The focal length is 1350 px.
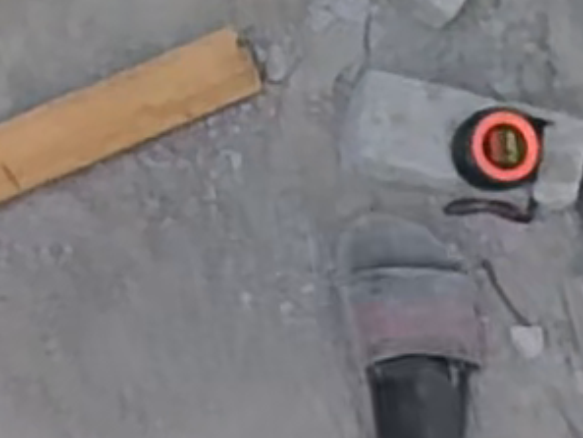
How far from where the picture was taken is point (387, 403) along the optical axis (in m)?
1.190

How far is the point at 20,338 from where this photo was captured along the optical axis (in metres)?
1.189

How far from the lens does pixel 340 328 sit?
120.7cm

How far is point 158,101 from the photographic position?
1193 millimetres

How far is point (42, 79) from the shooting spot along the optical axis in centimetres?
123.1

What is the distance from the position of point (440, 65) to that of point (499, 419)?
12.82 inches

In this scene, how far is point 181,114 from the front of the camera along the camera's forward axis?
119.5 cm

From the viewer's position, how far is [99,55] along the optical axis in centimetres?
124.2

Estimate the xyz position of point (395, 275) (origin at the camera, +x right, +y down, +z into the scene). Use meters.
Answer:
(0.089, 0.049, 1.198)

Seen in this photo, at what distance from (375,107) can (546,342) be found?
26.7 centimetres

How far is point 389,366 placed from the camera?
1187 mm

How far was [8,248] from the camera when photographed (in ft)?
3.904

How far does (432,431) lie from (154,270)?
0.929 ft

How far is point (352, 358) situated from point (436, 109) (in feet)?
0.755

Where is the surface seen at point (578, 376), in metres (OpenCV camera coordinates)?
(0.253, 0.140, 1.251)

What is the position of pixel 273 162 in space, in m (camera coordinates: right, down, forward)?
(-0.017, -0.052, 1.233)

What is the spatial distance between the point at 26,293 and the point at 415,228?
1.157 feet
